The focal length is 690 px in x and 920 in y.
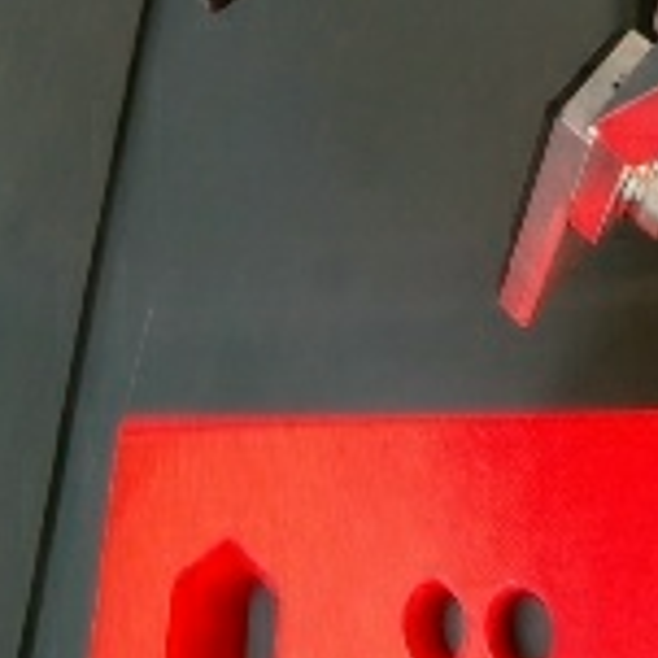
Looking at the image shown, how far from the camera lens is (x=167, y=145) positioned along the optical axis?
29.3cm

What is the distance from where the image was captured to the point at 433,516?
174mm

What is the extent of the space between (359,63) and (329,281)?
0.229 feet

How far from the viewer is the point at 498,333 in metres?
0.228

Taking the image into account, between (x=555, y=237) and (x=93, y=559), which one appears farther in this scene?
(x=93, y=559)

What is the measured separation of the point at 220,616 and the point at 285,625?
4.2 cm

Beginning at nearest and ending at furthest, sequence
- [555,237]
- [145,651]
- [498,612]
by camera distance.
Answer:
1. [555,237]
2. [498,612]
3. [145,651]

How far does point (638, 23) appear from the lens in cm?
22.8

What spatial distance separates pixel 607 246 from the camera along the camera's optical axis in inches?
8.75

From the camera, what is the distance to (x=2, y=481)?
0.846ft

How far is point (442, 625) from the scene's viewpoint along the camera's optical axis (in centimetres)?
18.9

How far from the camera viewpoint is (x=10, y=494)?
25.9cm

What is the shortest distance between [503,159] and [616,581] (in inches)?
4.76

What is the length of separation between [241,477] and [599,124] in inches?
4.94

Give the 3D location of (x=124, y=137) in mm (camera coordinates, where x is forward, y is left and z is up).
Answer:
(302, 92, 65)

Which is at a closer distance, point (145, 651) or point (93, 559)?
point (145, 651)

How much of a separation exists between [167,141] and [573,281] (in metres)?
0.173

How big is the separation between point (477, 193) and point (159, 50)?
0.521 feet

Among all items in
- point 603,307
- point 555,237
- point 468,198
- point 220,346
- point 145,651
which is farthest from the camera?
point 220,346

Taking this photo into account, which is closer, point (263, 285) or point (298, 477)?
point (298, 477)

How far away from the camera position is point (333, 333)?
248 millimetres

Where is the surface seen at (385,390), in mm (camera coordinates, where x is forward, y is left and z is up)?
(237, -19, -15)

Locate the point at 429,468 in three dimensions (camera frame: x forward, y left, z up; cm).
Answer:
(17.7, -2.5, -2.6)
